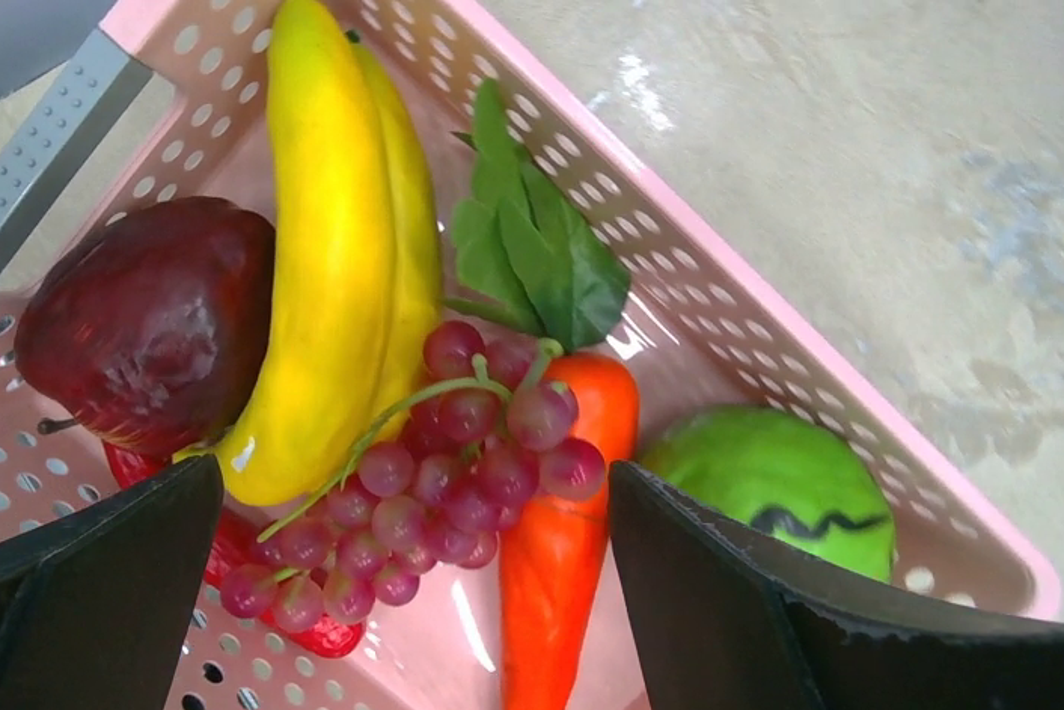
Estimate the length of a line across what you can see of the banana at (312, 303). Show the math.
True size ≈ 13.8 cm
Edge pixels: (284, 500), (350, 45)
Apparent size = √((350 − 284)² + (500 − 45)²) = 460 px
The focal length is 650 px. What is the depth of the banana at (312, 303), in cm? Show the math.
Distance = focal length × true size / apparent size = 650 × 13.8 / 460 = 19.5 cm
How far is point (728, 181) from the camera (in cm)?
24.7
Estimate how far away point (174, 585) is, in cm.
12.2
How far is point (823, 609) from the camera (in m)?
0.068
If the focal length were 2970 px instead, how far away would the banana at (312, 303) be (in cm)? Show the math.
Distance = focal length × true size / apparent size = 2970 × 13.8 / 460 = 89.1 cm
